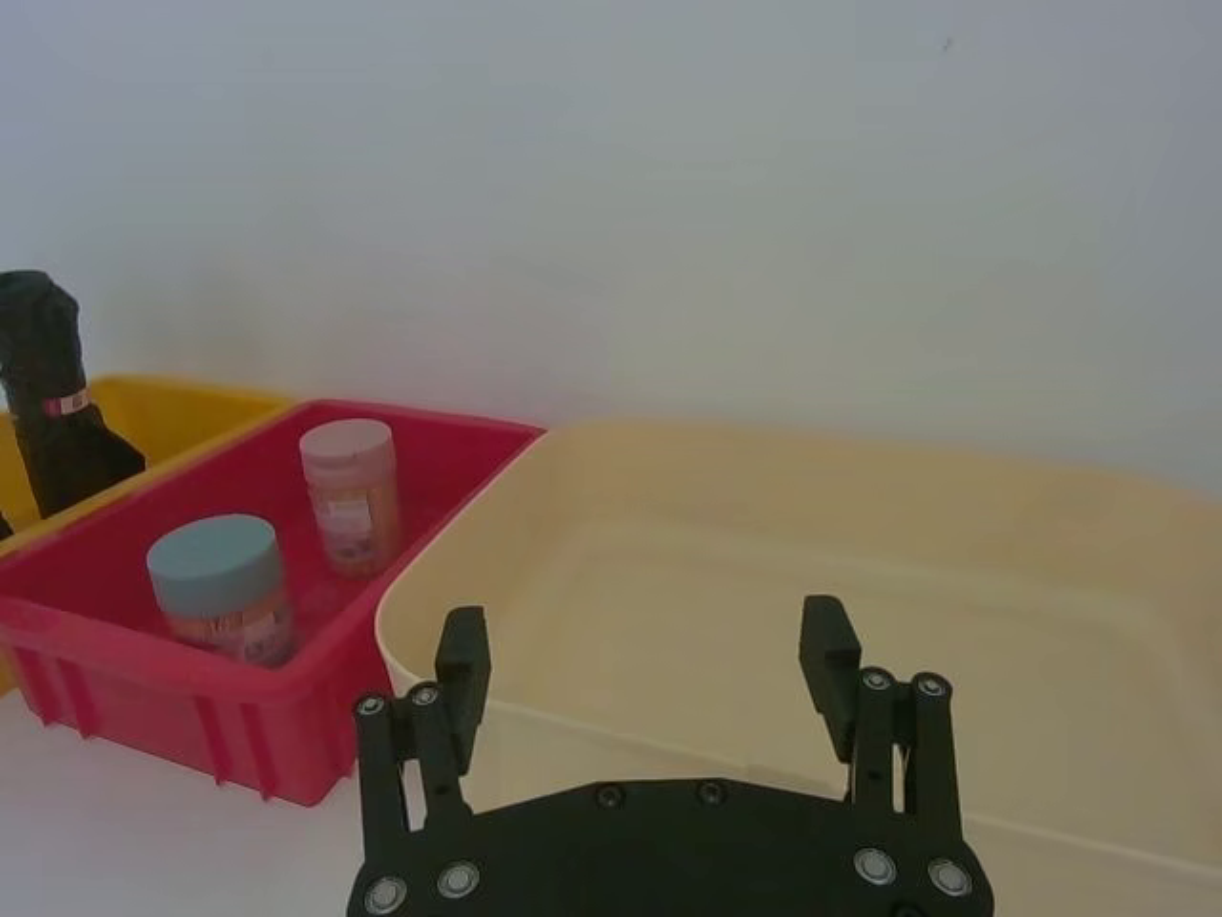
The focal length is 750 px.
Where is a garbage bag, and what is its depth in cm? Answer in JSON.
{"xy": [73, 457], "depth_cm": 45.4}
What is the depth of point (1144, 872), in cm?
17.2
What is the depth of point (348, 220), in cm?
47.1
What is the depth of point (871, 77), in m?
0.339
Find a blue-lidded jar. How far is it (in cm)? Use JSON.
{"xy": [218, 568], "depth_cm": 29.7}
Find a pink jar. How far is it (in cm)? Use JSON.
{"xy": [346, 453], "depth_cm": 40.0}
